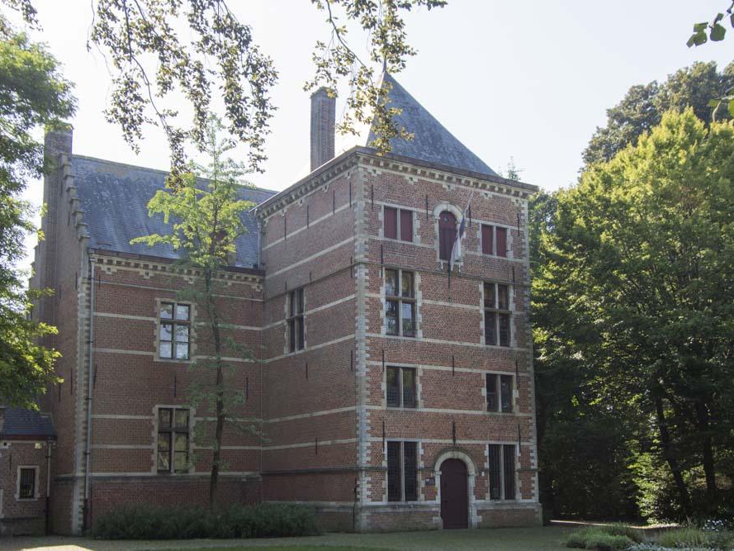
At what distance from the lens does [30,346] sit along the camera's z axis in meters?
19.8

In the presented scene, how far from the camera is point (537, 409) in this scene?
2851 cm

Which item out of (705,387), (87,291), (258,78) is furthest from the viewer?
(87,291)

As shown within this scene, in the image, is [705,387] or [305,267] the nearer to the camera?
[705,387]

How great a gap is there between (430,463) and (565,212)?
26.6ft

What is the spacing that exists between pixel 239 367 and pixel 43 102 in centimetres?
1032

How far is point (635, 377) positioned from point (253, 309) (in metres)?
11.9

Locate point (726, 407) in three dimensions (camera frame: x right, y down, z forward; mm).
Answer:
(8715, 3198, 20756)

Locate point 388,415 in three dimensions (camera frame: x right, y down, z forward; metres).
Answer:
(0.55, 3.59, 22.05)

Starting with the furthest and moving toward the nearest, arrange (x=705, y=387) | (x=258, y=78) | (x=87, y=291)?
(x=87, y=291) > (x=705, y=387) > (x=258, y=78)

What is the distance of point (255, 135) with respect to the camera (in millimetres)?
9966

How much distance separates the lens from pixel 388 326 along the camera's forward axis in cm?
2281

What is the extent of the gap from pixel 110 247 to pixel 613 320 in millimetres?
14703

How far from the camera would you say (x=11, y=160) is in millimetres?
19012

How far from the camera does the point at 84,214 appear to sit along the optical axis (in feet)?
86.9

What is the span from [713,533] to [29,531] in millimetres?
18253

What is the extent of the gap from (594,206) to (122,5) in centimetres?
1708

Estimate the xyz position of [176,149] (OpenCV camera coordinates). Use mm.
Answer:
(-2337, -1548, 10487)

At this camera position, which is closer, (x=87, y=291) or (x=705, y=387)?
(x=705, y=387)

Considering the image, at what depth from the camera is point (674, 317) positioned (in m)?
21.3

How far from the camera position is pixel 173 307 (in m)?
26.0

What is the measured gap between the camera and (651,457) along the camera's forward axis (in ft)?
82.3
